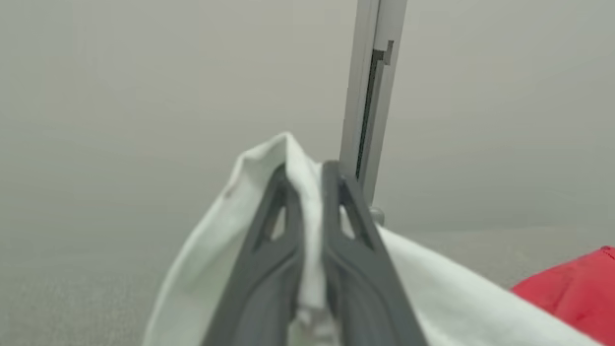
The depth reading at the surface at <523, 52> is 27.3 inches.
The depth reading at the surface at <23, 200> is 25.5 inches.
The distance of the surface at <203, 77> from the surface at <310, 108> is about 5.9 inches.
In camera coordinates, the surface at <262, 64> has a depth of 24.7 inches.
